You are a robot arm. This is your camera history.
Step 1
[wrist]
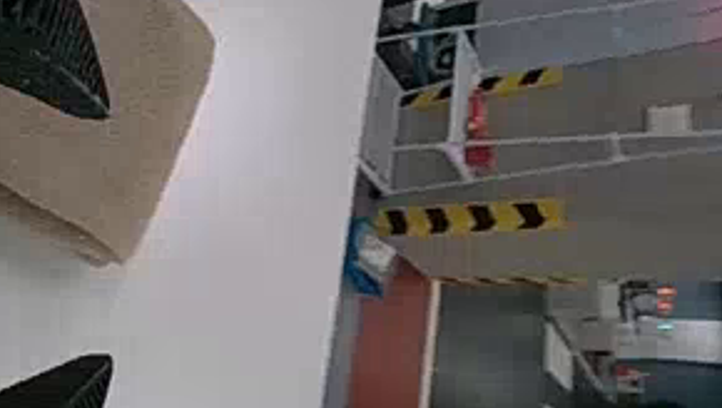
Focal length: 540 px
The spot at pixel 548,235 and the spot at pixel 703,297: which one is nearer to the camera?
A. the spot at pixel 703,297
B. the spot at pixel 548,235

B. the spot at pixel 548,235

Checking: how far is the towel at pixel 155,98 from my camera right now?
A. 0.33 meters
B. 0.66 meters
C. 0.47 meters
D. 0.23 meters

A. 0.33 meters

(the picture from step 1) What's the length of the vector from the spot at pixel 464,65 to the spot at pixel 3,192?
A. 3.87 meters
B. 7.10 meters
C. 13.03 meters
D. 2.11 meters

D. 2.11 meters

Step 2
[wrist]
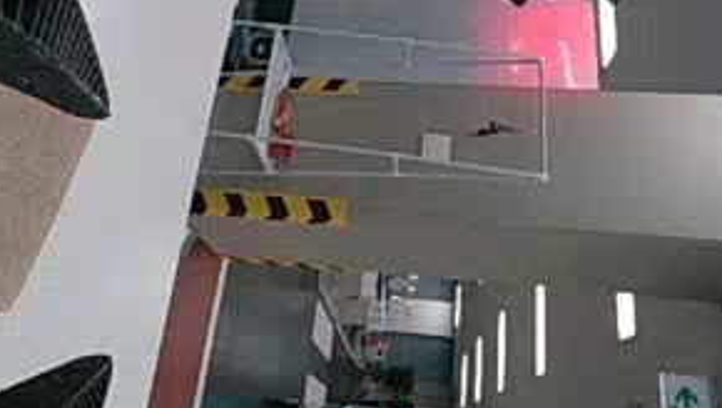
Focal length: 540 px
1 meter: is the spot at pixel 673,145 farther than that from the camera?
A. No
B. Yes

B. Yes

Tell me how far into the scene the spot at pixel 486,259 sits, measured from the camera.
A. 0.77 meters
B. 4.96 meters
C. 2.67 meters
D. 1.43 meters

C. 2.67 meters

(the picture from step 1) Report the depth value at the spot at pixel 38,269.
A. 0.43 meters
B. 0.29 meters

B. 0.29 meters

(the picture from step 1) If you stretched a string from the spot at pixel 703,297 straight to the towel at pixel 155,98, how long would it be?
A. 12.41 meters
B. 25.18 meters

A. 12.41 meters

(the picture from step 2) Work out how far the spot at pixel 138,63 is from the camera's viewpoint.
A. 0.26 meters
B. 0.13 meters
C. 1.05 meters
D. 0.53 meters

D. 0.53 meters

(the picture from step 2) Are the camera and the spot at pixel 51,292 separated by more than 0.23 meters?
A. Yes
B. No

A. Yes

